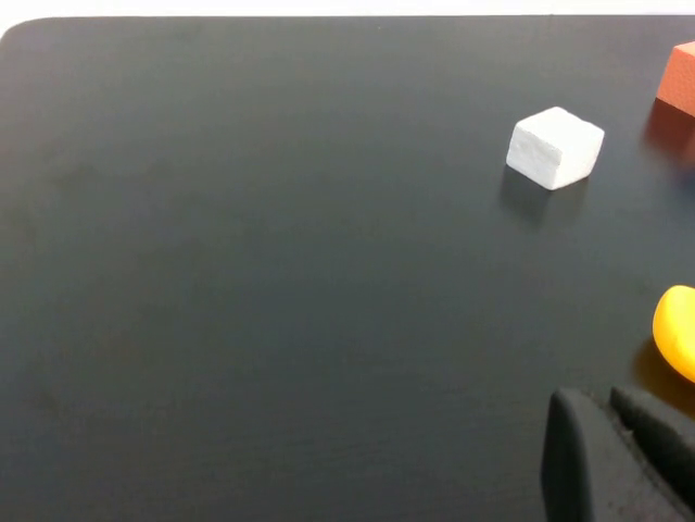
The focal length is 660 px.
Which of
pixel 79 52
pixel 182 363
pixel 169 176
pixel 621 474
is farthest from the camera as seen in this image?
pixel 79 52

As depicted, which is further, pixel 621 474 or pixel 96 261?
pixel 96 261

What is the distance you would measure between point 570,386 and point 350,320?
0.283ft

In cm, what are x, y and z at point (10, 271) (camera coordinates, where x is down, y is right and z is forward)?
(0.2, -14.2, 27.8)

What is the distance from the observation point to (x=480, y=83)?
17.86 inches

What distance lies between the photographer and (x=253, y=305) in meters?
0.269

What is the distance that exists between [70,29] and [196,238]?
0.286m

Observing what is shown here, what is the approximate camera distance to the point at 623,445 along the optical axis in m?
0.092

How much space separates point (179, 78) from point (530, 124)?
228mm

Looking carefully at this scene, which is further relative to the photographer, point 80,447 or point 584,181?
point 584,181

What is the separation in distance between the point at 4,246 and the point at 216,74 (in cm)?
20.4

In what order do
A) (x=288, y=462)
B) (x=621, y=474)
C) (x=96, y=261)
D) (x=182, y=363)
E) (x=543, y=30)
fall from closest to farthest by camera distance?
1. (x=621, y=474)
2. (x=288, y=462)
3. (x=182, y=363)
4. (x=96, y=261)
5. (x=543, y=30)

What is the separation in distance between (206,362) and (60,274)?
0.273ft

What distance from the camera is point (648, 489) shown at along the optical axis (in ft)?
0.267

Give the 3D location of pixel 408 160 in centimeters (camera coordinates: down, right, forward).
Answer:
(-5.9, 3.3, 36.7)

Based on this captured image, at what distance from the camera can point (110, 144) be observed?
36.4 centimetres

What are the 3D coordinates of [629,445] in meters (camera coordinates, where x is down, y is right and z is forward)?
(0.025, 0.039, 0.092)

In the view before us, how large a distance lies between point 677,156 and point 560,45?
17.1 centimetres

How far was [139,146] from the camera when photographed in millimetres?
364

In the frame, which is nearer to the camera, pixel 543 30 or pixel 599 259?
pixel 599 259

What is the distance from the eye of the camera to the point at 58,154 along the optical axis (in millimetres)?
352

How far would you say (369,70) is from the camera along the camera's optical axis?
0.461 metres

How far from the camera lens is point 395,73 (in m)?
0.460
